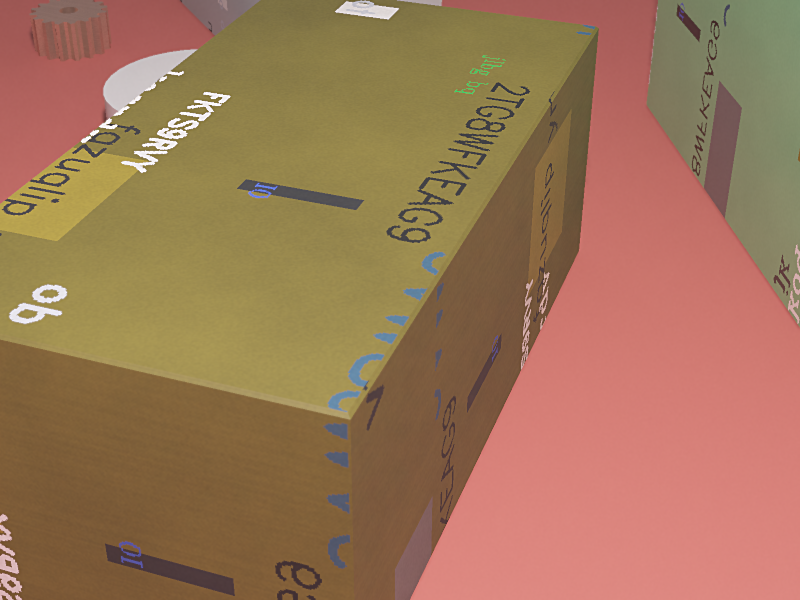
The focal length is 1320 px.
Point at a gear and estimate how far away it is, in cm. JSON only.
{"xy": [70, 29], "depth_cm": 54.6}
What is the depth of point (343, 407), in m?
0.230
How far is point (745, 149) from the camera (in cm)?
41.9
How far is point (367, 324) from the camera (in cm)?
25.2
